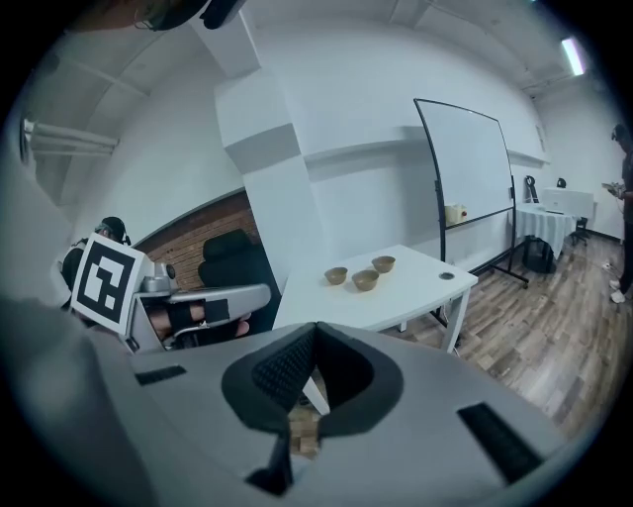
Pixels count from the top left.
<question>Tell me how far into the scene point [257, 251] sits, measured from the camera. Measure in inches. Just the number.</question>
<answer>40.7</answer>
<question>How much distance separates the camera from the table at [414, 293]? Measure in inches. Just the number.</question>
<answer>17.9</answer>
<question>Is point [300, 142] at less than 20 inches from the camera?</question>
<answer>No</answer>
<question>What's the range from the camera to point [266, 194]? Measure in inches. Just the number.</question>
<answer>34.4</answer>
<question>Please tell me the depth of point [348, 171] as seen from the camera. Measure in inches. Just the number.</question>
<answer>39.4</answer>
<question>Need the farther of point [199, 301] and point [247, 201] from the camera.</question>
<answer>point [247, 201]</answer>
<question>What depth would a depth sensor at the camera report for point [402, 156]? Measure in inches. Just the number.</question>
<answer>37.7</answer>
